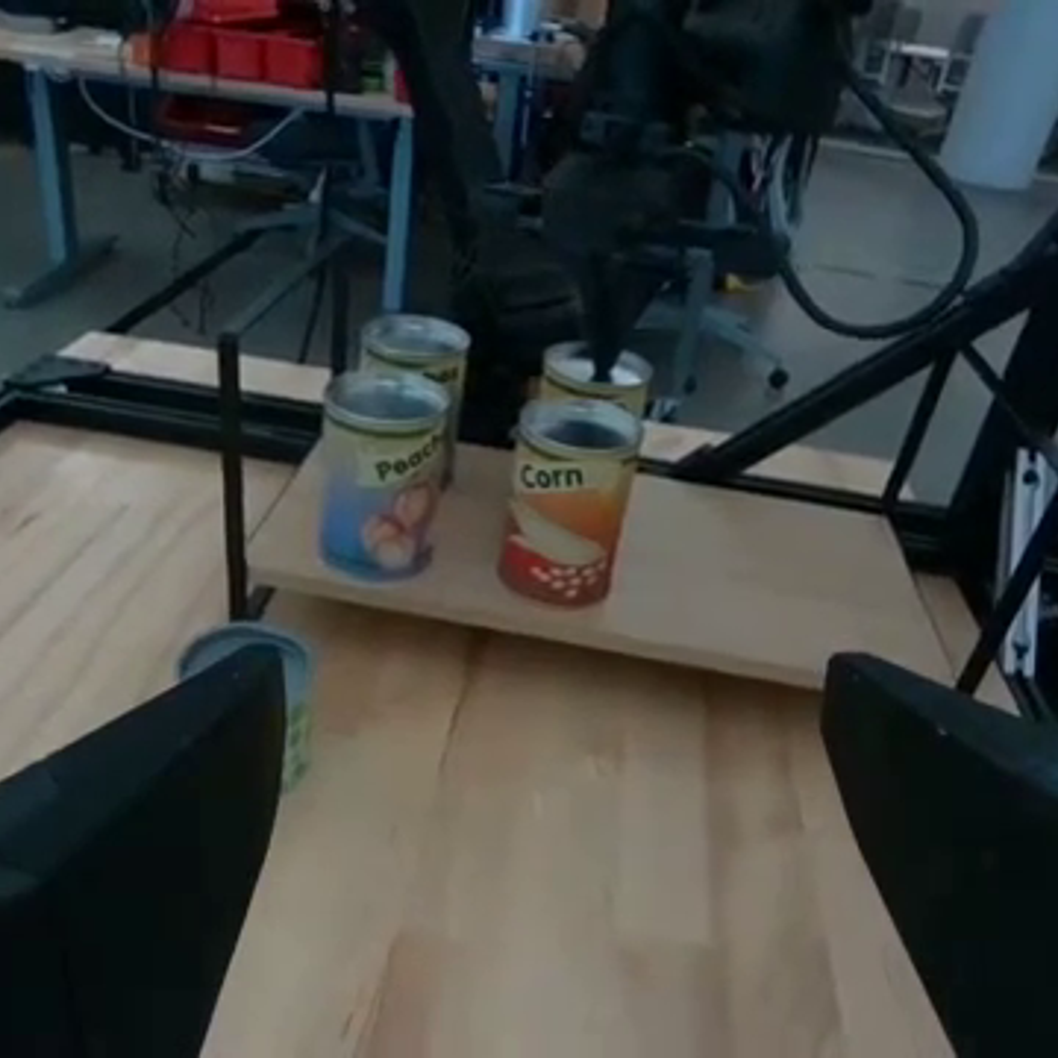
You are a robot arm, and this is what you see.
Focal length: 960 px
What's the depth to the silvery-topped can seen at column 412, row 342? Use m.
0.575 metres
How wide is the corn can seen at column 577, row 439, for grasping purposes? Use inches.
2.4 inches
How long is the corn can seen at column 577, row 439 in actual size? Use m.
0.112 metres
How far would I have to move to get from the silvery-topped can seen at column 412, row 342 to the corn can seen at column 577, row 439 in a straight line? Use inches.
5.4 inches
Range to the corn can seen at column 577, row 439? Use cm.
49.8 centimetres
